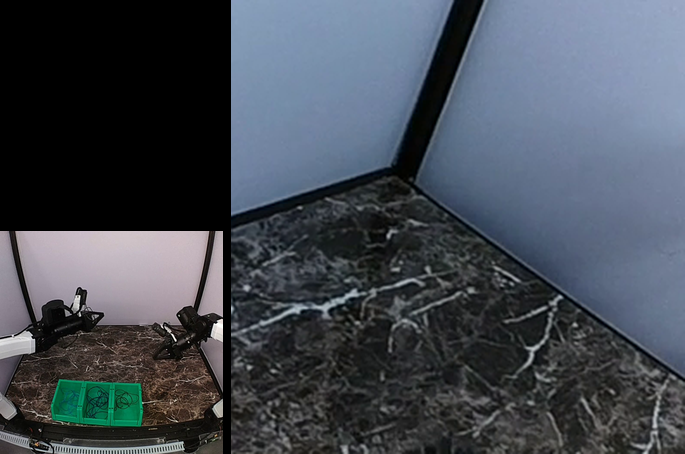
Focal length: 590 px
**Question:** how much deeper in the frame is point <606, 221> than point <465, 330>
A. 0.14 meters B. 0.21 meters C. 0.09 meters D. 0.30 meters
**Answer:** A. 0.14 meters

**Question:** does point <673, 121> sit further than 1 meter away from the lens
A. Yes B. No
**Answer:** B. No

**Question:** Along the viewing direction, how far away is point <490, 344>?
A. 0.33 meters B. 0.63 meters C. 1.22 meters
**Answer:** B. 0.63 meters

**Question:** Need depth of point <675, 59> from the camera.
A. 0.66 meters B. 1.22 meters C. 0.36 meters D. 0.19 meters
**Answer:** A. 0.66 meters

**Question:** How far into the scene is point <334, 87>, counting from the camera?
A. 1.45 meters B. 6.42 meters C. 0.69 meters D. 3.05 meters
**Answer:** C. 0.69 meters

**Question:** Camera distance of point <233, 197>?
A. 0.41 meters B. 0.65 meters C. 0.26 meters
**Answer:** B. 0.65 meters

